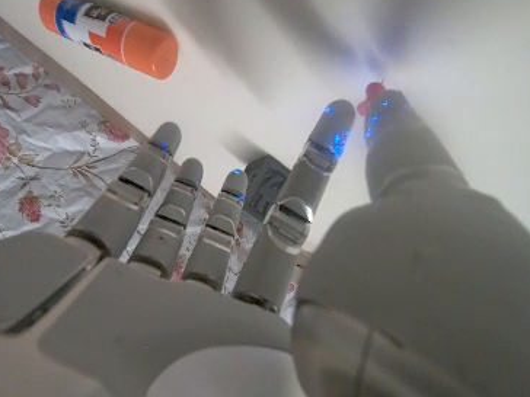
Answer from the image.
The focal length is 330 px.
### To drag the orange glue stick at (109, 32) away from the centre of the photo, which way should it be pulled, left or right?
A) right
B) left
B

### If pixel rows were numbered from the bottom of the photo upward, which of the orange glue stick at (109, 32) or the block at (262, 181) would sit on a higher-numbered row?
A) the orange glue stick
B) the block
A

### If the photo were rotated 90 degrees clockwise, would the orange glue stick at (109, 32) appear above or below the block at (262, 181)?
A) above
B) below
A

